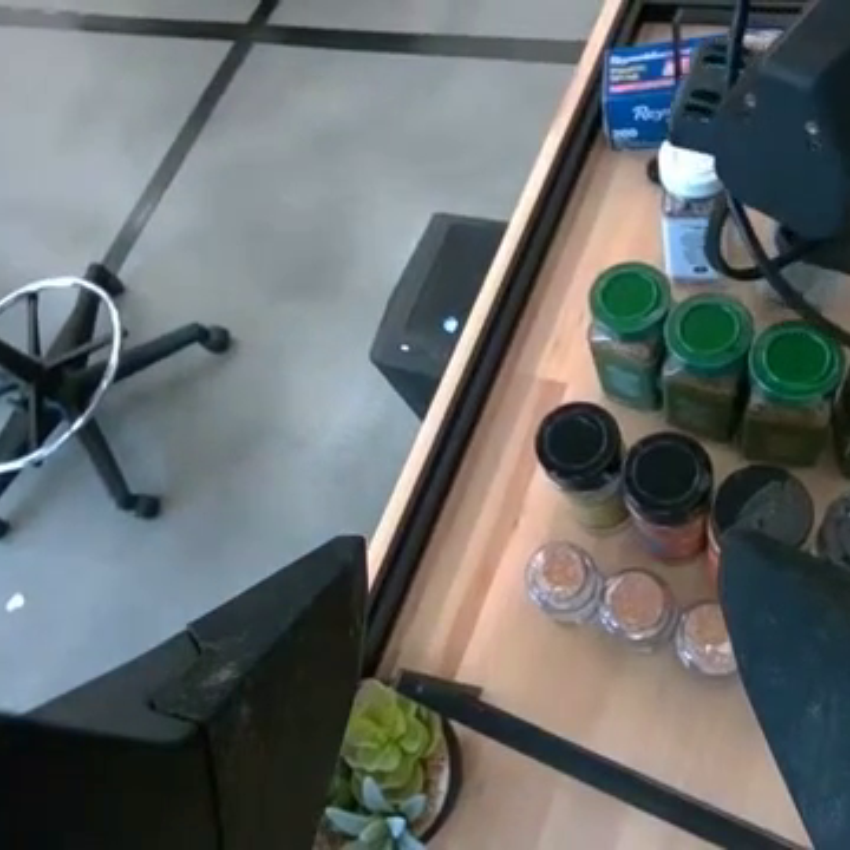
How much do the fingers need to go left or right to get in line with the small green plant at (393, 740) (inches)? left by 2.1
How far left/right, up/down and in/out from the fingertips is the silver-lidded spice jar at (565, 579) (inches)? right by 1.6 / down by 6.2 / forward by 10.3
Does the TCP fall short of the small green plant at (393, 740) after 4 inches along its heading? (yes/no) yes
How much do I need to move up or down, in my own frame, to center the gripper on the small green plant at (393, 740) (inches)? down by 10.0
